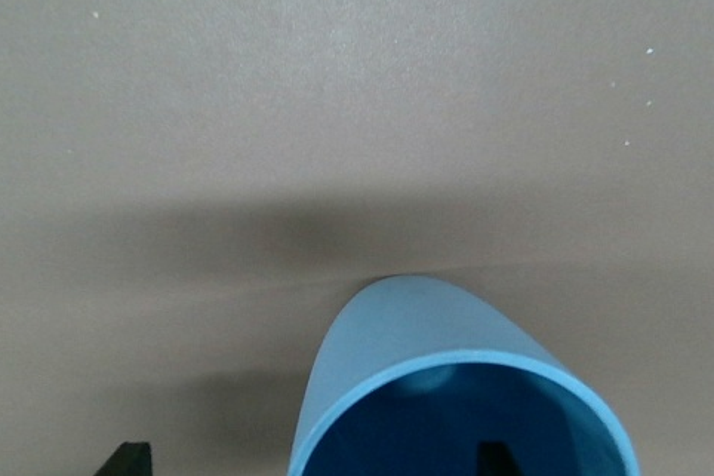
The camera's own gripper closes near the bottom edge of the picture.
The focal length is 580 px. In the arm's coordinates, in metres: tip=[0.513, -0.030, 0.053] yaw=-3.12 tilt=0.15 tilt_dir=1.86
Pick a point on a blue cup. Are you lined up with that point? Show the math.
Blue cup: at (365, 473)
Where the gripper would land: (315, 456)
Error right in the image ≈ 0.015 m
Error up in the image ≈ -0.025 m
Image right, in the arm's axes = (cos(yaw), sin(yaw)) = (cos(-3.12), sin(-3.12)) = (-1.000, -0.022)
Image up, in the arm's axes = (-sin(yaw), cos(yaw)) = (0.022, -1.000)
Move = error right × image right + error up × image up = 0.015 × (-1.000, -0.022) + (-0.025) × (0.022, -1.000) = (-0.016, 0.025) m
New position = tip + move = (0.513, -0.030) + (-0.016, 0.025) = (0.497, -0.005) m
Distance to move = √((-0.016)² + 0.025²) = 0.030 m
Lined up (within 0.02 m)? 0.030 ≥ 0.02, so no
